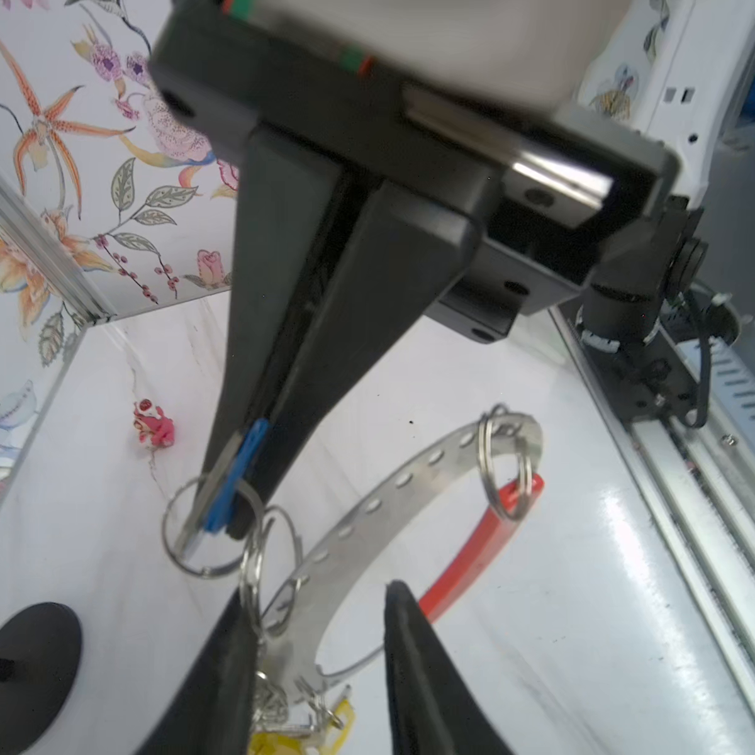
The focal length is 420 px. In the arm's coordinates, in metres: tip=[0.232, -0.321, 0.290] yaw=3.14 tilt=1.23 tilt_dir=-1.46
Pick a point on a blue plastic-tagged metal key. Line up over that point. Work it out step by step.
Blue plastic-tagged metal key: pixel (238, 467)
Spot straight below the gripper: (442, 728)
Offset right in the picture ~ -0.003 m
Offset up in the picture ~ 0.013 m
Picture right, in the arm's axes = (cos(yaw), sin(yaw)) = (cos(3.14), sin(3.14)) = (-1.000, 0.002)
Picture up, in the arm's axes = (-sin(yaw), cos(yaw)) = (-0.002, -1.000)
Move = offset right * picture right + offset up * picture up = -0.003 * (-1.000, 0.002) + 0.013 * (-0.002, -1.000) = (0.003, -0.013) m
Target = tip + move = (0.232, -0.321) + (0.003, -0.013) = (0.235, -0.334) m
Length of the move = sqrt(0.003**2 + (-0.013)**2) = 0.013 m
Lined up before the move (within 0.02 m)? 0.013 < 0.02, so yes
